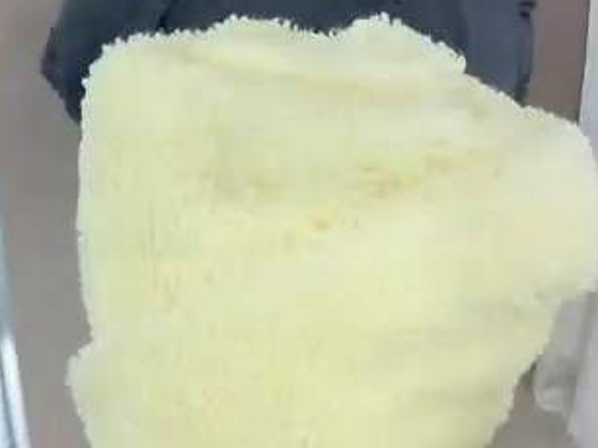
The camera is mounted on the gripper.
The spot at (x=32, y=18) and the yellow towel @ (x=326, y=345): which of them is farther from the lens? the spot at (x=32, y=18)
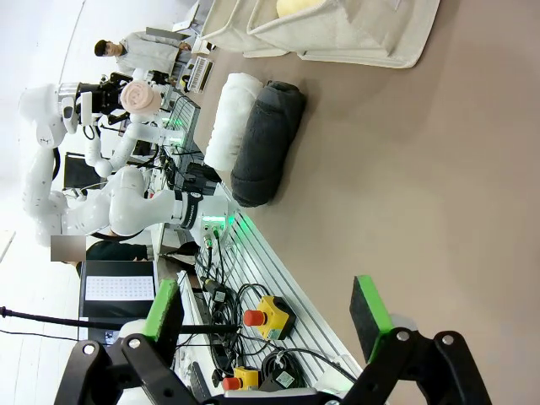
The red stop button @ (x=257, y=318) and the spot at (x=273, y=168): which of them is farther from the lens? the red stop button @ (x=257, y=318)
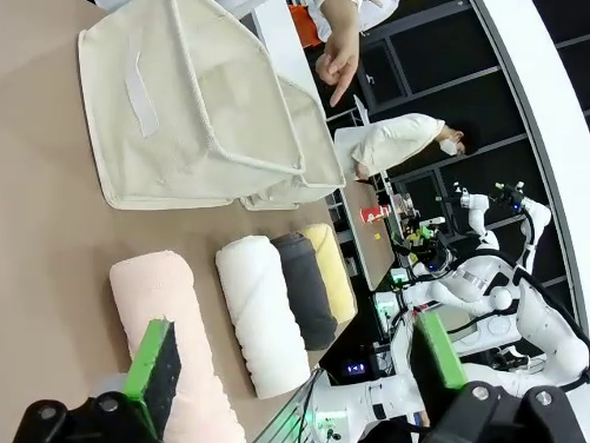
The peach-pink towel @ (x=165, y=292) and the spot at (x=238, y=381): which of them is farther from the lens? the spot at (x=238, y=381)
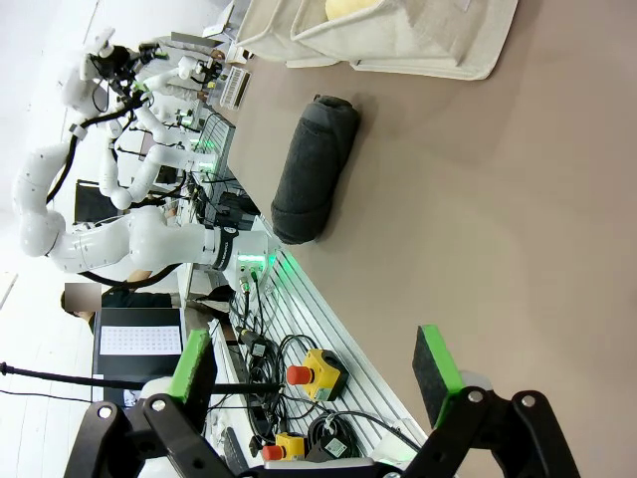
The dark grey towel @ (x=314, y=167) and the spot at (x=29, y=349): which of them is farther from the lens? the spot at (x=29, y=349)
